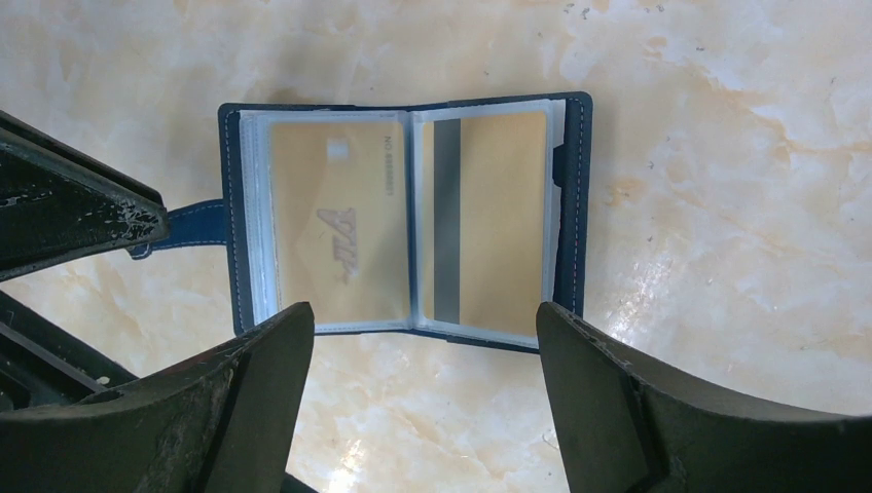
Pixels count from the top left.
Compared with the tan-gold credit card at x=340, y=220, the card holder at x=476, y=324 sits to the right in the photo.
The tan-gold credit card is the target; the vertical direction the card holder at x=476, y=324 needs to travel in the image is up.
